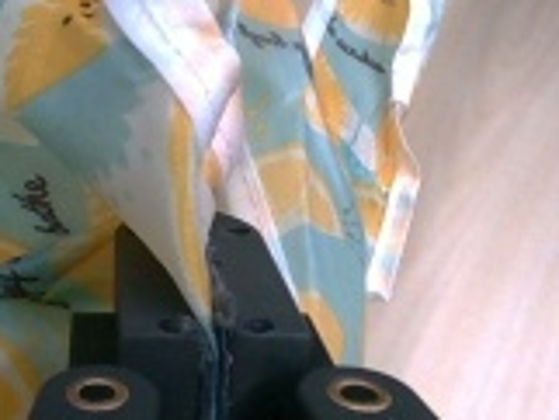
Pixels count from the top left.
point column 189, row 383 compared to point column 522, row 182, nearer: point column 189, row 383
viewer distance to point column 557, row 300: 31cm
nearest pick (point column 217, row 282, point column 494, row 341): point column 217, row 282
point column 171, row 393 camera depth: 8cm
